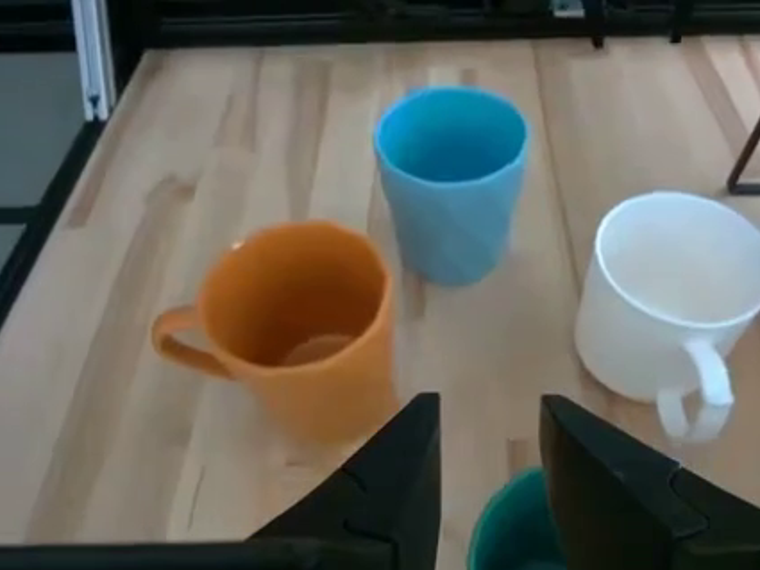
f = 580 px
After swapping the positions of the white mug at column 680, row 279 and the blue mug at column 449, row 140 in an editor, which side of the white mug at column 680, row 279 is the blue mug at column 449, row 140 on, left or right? right
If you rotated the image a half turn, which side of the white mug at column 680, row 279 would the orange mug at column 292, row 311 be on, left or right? right
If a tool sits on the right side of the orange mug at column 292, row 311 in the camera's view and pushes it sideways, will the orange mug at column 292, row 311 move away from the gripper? yes
